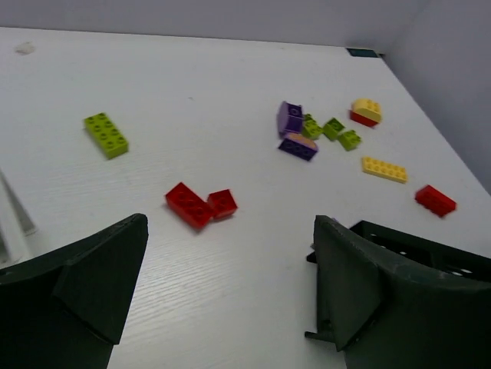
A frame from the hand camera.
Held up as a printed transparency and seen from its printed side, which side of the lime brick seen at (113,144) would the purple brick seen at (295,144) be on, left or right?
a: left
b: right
b
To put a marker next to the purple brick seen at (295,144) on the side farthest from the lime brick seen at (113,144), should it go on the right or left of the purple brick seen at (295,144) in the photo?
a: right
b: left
a
